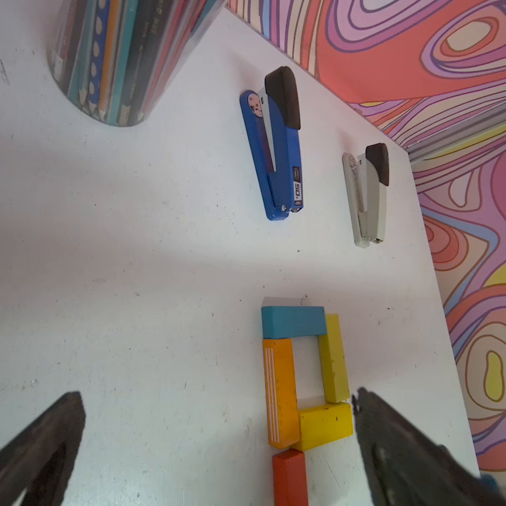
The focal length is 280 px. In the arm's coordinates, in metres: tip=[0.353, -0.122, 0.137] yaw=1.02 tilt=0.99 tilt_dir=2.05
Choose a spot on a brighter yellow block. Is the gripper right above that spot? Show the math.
Brighter yellow block: pixel (326, 422)
Spot straight below the gripper: (103, 381)
Offset right in the image ≈ 0.219 m
Offset up in the image ≈ -0.046 m
Image right, in the arm's axes = (cos(yaw), sin(yaw)) = (cos(1.02), sin(1.02)) = (0.523, 0.852)
Image up, in the arm's axes = (-sin(yaw), cos(yaw)) = (-0.852, 0.523)
Move = offset right × image right + offset up × image up = 0.219 × (0.523, 0.852) + (-0.046) × (-0.852, 0.523) = (0.154, 0.163) m
Target = tip + move = (0.353, -0.122) + (0.154, 0.163) = (0.507, 0.041) m
Distance to move = √(0.154² + 0.163²) = 0.224 m
Lined up (within 0.02 m)? 0.224 ≥ 0.02, so no
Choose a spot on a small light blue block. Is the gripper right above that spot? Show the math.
Small light blue block: pixel (286, 320)
Spot straight below the gripper: (103, 381)
Offset right in the image ≈ 0.165 m
Offset up in the image ≈ 0.044 m
Image right, in the arm's axes = (cos(yaw), sin(yaw)) = (cos(1.02), sin(1.02)) = (0.523, 0.852)
Image up, in the arm's axes = (-sin(yaw), cos(yaw)) = (-0.852, 0.523)
Move = offset right × image right + offset up × image up = 0.165 × (0.523, 0.852) + 0.044 × (-0.852, 0.523) = (0.049, 0.164) m
Target = tip + move = (0.353, -0.122) + (0.049, 0.164) = (0.402, 0.042) m
Distance to move = √(0.049² + 0.164²) = 0.171 m
Lined up (within 0.02 m)? 0.171 ≥ 0.02, so no
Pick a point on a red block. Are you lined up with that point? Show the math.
Red block: pixel (289, 461)
Spot straight below the gripper: (103, 381)
Offset right in the image ≈ 0.168 m
Offset up in the image ≈ -0.069 m
Image right, in the arm's axes = (cos(yaw), sin(yaw)) = (cos(1.02), sin(1.02)) = (0.523, 0.852)
Image up, in the arm's axes = (-sin(yaw), cos(yaw)) = (-0.852, 0.523)
Move = offset right × image right + offset up × image up = 0.168 × (0.523, 0.852) + (-0.069) × (-0.852, 0.523) = (0.147, 0.107) m
Target = tip + move = (0.353, -0.122) + (0.147, 0.107) = (0.500, -0.015) m
Distance to move = √(0.147² + 0.107²) = 0.182 m
Lined up (within 0.02 m)? 0.182 ≥ 0.02, so no
